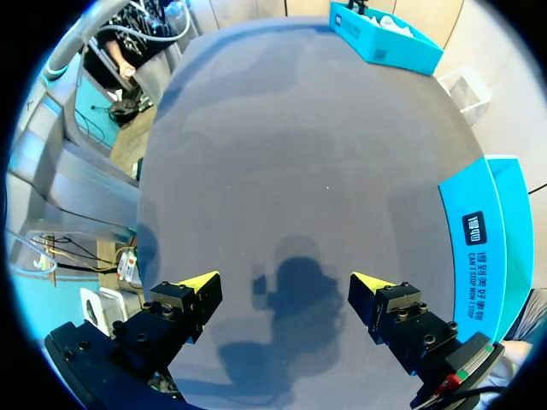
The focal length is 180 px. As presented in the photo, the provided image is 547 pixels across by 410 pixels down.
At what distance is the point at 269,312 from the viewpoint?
24.8cm

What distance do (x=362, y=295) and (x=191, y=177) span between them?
1.093 feet

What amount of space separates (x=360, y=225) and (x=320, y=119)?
0.214m

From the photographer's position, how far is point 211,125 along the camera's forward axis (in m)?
0.333

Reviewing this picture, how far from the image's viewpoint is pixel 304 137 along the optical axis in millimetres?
309

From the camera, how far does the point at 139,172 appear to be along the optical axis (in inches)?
31.75

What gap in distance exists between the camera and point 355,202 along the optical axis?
276 millimetres

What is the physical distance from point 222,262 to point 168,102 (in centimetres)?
47.8

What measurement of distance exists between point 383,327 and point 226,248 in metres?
0.255

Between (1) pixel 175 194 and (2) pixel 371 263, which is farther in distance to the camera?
(1) pixel 175 194

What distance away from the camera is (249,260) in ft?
0.878

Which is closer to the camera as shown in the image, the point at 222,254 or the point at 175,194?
the point at 222,254

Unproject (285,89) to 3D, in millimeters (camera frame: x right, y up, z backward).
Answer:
(1, 275, -343)

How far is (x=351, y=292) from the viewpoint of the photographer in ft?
0.351

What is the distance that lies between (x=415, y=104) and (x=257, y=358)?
66.5 cm

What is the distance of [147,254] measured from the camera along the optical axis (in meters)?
0.280

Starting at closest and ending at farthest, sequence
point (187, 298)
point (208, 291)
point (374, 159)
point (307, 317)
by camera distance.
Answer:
point (187, 298) < point (208, 291) < point (307, 317) < point (374, 159)

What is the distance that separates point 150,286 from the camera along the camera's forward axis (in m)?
0.266

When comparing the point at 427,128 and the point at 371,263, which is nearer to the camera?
the point at 371,263

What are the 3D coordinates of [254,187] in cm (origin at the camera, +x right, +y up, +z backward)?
(-5.2, 3.8, -29.4)

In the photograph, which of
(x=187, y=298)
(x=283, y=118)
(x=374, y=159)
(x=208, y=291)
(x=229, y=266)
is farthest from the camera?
(x=283, y=118)

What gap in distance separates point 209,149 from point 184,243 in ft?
0.603

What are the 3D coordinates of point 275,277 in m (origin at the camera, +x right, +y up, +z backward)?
(-0.015, -0.102, -0.260)
